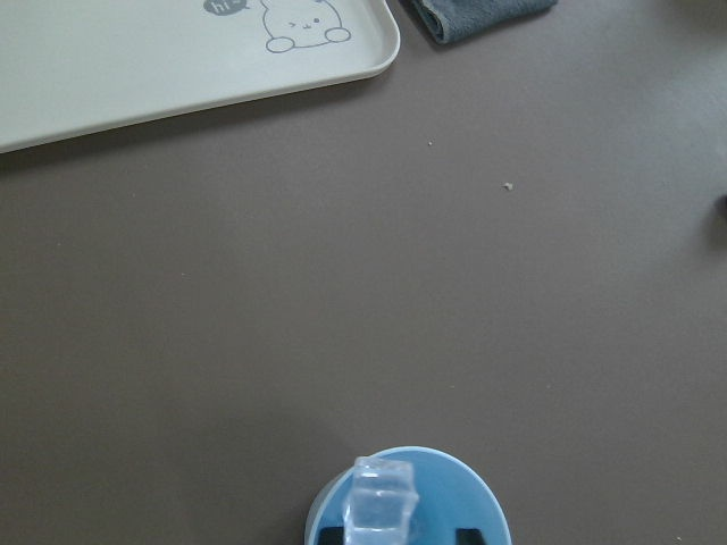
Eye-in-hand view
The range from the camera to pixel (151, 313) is 272 millimeters.
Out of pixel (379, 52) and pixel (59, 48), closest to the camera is pixel (59, 48).
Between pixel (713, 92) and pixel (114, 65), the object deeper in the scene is pixel (713, 92).
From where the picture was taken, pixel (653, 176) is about 384 millimeters away.
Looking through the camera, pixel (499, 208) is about 343 millimeters away.
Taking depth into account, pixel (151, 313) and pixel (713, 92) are 459 millimeters apart.
